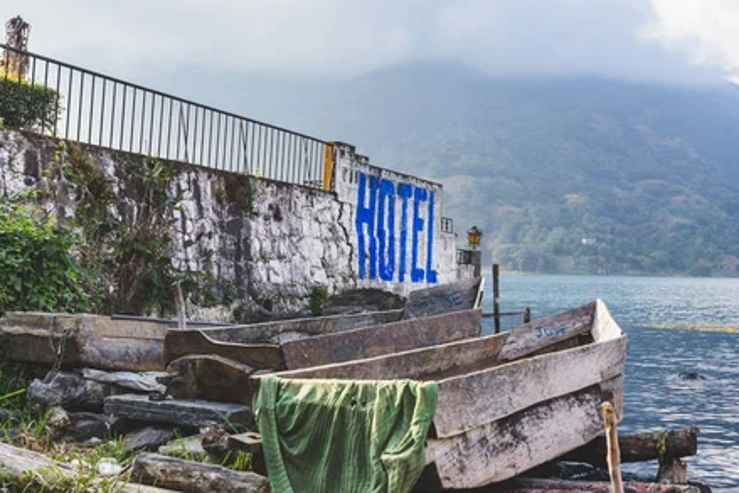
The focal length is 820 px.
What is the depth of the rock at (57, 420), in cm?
720.9
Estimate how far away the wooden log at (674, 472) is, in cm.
822.7
